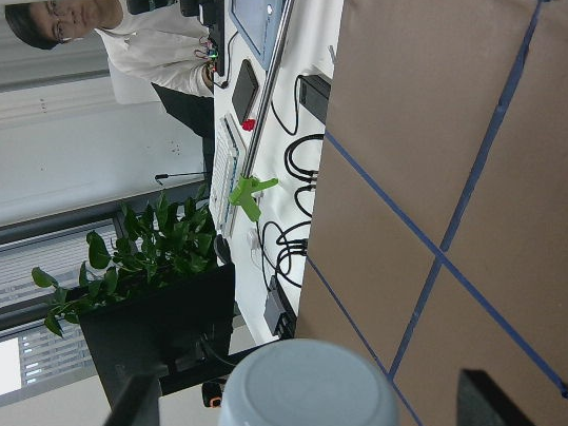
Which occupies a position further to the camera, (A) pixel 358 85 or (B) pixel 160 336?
(B) pixel 160 336

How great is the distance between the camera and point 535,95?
13.93 inches

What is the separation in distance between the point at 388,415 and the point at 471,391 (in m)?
0.02

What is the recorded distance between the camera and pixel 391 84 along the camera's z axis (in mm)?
499

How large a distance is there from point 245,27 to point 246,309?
2.952ft

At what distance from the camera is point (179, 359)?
44.67 inches

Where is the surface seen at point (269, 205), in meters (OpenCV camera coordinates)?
(-0.034, -0.018, 1.118)

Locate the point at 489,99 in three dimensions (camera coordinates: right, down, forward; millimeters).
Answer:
(163, -90, 393)

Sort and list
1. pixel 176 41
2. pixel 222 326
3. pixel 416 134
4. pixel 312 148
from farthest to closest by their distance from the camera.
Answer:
pixel 176 41, pixel 222 326, pixel 312 148, pixel 416 134

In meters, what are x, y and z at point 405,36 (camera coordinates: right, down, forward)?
(0.113, -0.166, 0.461)

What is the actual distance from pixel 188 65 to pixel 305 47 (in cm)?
93.8

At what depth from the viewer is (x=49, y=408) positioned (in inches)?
94.50

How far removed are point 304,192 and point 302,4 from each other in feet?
0.99

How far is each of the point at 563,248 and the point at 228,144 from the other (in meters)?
0.93

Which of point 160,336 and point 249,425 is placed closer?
point 249,425

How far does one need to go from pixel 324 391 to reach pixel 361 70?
0.45m

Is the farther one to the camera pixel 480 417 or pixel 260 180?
pixel 260 180

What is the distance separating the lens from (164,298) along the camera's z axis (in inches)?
37.63

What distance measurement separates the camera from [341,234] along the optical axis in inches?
26.63

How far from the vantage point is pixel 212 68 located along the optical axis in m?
1.24

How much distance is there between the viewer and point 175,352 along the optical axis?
110.5cm

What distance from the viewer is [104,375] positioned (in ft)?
3.47

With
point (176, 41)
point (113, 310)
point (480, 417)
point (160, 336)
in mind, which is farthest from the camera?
point (176, 41)
